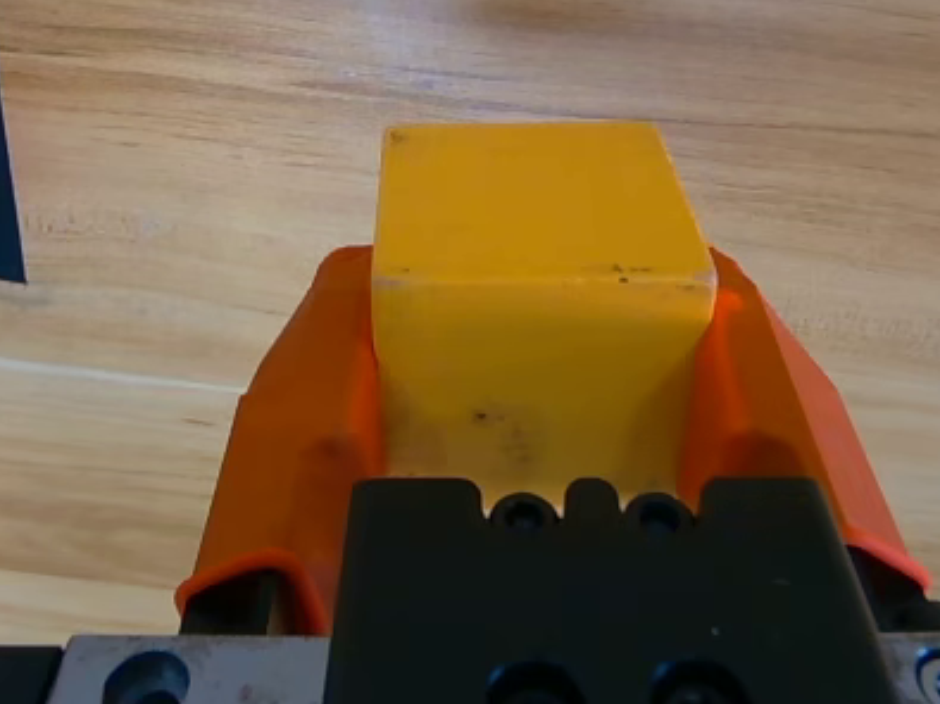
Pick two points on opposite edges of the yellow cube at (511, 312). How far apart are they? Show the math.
True size ≈ 4.2 cm
Edges: (374, 312), (710, 312)
Size in pixels = 710 - 374 = 336 px
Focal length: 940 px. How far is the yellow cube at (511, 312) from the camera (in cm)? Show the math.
Distance = focal length * true size / size in pixels = 940 * 4.2 / 336 = 11.8 cm
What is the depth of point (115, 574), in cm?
31.2
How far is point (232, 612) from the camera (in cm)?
8.6
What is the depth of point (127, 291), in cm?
25.6
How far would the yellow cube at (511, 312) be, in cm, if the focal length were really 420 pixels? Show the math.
Distance = focal length * true size / size in pixels = 420 * 4.2 / 336 = 5.2 cm
